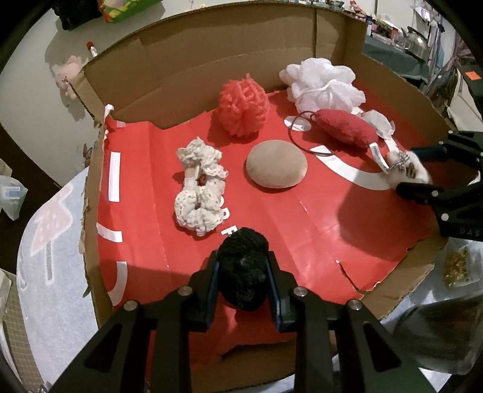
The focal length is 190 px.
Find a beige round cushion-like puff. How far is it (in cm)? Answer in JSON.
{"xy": [277, 168], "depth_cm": 14.8}
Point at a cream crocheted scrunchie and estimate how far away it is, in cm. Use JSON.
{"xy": [201, 187], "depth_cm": 13.0}
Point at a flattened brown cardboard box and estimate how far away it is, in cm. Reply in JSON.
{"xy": [211, 54], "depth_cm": 15.0}
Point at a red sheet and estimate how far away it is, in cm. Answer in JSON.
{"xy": [302, 230], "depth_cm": 13.6}
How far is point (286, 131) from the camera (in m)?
0.18
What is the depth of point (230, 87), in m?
0.15
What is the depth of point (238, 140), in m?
0.18
